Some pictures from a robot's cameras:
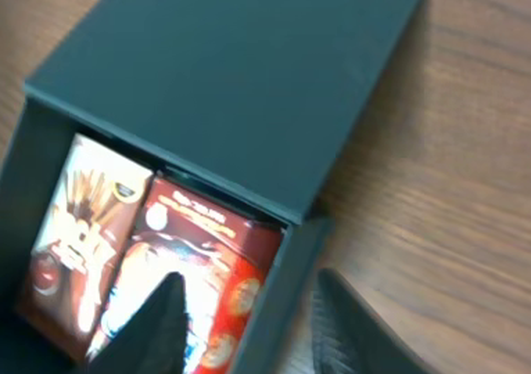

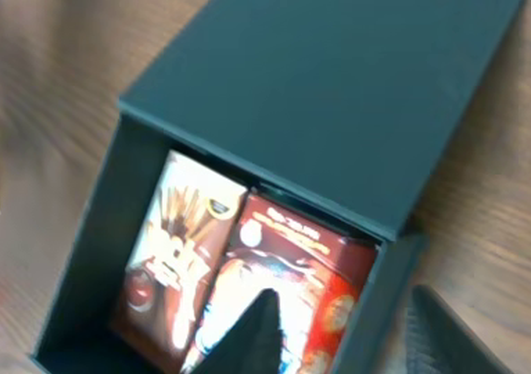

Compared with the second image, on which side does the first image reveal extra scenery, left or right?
right
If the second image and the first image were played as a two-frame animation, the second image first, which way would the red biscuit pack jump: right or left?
left
